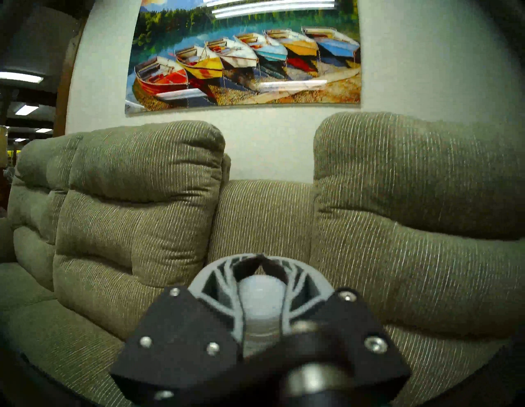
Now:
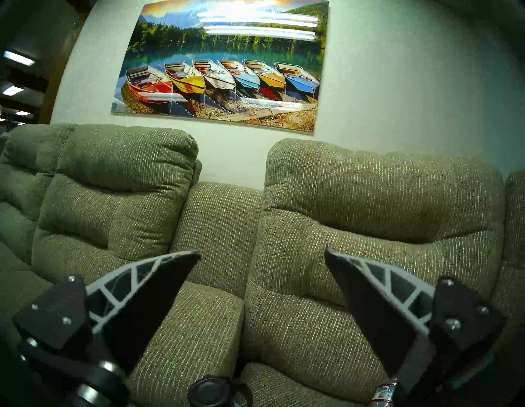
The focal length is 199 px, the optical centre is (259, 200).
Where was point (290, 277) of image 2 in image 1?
[368, 305]
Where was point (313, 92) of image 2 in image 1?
[353, 56]
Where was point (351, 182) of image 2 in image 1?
[445, 165]
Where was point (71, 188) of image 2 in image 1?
[86, 205]
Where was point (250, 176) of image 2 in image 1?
[291, 167]
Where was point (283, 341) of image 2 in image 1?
hidden
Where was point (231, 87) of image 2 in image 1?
[254, 63]
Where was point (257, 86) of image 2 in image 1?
[284, 58]
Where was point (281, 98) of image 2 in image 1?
[316, 68]
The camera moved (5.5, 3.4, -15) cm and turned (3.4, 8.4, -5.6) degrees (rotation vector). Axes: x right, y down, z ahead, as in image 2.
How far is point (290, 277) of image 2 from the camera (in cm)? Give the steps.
Match in image 1: (368, 305)
Lens distortion: too large to triangulate
Depth by eye: about 51.8 cm
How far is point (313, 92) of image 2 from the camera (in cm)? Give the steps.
Match in image 1: (353, 56)
Lens distortion: too large to triangulate
Depth by eye: about 95.0 cm
